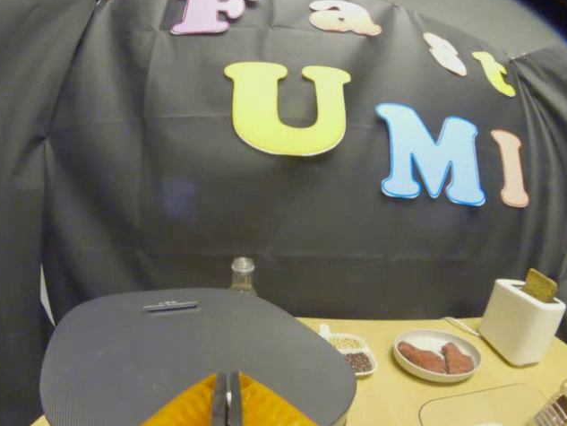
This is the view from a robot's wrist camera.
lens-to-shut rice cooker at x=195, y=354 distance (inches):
6.7
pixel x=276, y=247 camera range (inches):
28.5
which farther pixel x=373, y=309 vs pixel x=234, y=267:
pixel x=373, y=309
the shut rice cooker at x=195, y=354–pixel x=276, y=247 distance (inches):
21.9
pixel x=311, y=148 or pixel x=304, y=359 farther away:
pixel x=311, y=148
